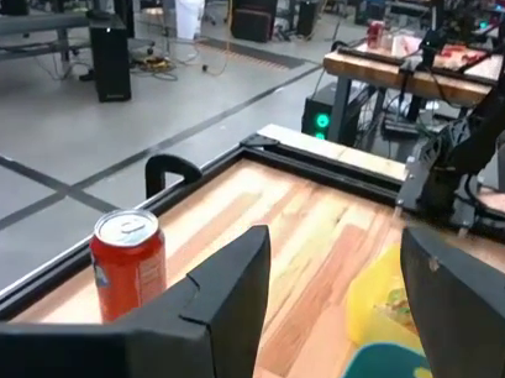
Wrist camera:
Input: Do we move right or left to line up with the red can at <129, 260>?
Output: left
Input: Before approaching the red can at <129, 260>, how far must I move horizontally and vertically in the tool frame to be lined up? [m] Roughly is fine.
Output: 0.17 m to the left and 0.14 m down
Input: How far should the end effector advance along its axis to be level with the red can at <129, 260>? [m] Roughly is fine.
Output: about 0.22 m
